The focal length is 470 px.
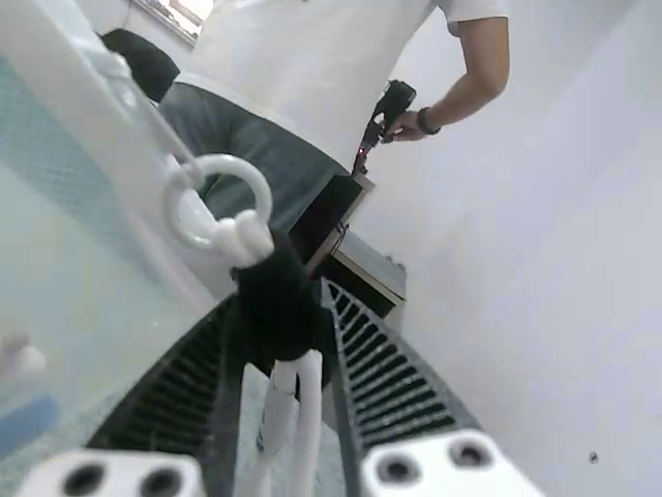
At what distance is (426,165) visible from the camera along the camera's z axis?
1.76 metres

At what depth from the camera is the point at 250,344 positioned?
11.8cm

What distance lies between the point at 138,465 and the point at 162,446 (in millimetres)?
10

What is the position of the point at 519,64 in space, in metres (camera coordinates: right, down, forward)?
(0.685, -0.630, 1.656)

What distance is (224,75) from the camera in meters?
0.78

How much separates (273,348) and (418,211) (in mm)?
1710

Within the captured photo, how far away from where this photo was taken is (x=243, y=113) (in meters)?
0.78

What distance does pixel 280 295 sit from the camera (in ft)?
0.39

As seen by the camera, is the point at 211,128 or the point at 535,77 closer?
the point at 211,128

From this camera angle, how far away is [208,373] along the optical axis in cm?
9.8

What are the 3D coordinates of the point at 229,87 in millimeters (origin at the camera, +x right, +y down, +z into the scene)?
(-158, -259, 778)

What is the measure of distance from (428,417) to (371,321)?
30mm

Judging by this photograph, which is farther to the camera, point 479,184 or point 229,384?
point 479,184

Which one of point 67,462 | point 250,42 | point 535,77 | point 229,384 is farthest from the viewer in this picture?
point 535,77

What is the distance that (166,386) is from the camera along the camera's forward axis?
0.09 meters

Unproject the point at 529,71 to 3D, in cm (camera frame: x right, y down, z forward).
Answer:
(71.6, -60.2, 165.1)

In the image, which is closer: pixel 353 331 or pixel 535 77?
pixel 353 331

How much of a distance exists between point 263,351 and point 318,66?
722mm

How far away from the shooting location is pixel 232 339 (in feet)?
0.36

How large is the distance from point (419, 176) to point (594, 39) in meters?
0.72

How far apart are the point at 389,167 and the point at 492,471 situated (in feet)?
5.78

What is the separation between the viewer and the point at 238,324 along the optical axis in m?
0.12

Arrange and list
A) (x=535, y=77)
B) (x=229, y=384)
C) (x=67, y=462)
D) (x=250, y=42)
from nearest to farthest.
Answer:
(x=67, y=462) < (x=229, y=384) < (x=250, y=42) < (x=535, y=77)
